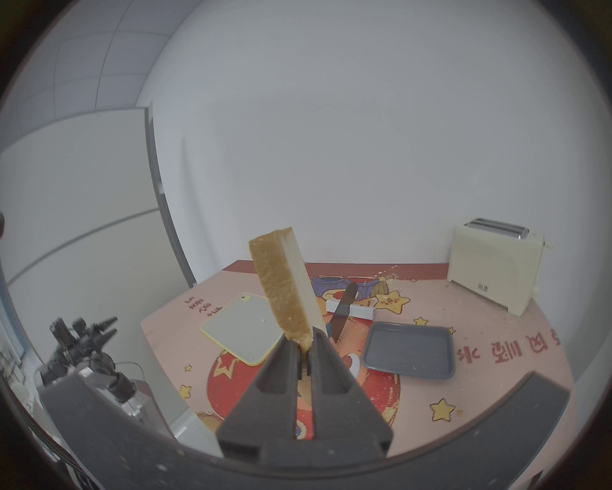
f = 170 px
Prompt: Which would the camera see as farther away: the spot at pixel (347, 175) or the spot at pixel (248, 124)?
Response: spot at pixel (248, 124)

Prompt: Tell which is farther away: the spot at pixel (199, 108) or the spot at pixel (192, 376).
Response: spot at pixel (199, 108)

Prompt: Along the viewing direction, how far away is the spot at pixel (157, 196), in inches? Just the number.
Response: 26.3

